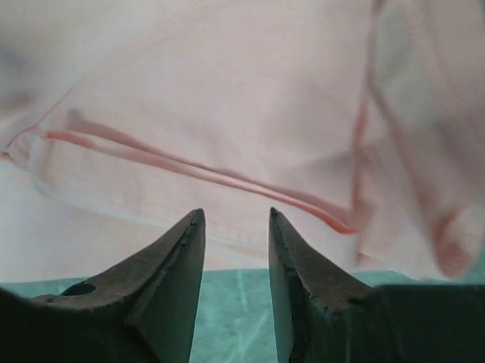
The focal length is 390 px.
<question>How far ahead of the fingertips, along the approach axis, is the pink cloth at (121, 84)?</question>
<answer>9.5 cm</answer>
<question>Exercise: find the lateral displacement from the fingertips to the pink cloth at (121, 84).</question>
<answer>6.7 cm left</answer>
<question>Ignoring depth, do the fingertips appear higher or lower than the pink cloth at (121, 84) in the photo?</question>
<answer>lower</answer>
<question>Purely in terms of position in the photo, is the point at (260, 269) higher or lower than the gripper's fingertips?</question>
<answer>lower</answer>
